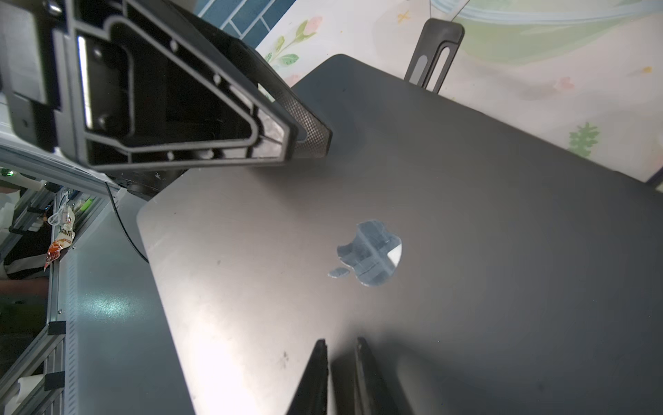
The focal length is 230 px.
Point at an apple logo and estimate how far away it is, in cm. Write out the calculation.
Pixel: (371, 254)
Endpoints: (354, 272), (390, 233)
Size in the image = √((390 - 354)² + (272 - 233)²) = 53 px
Real size ≈ 2.6 cm
Distance = focal length × real size / size in the image = 230 × 2.6 / 53 = 11.3 cm
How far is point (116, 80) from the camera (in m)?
0.086
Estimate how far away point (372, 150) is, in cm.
14.2
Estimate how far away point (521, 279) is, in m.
0.093
